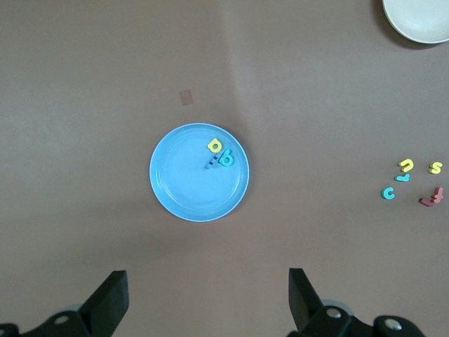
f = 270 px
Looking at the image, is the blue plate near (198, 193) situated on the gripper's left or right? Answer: That's left.
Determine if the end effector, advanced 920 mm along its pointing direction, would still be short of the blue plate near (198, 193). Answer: nope
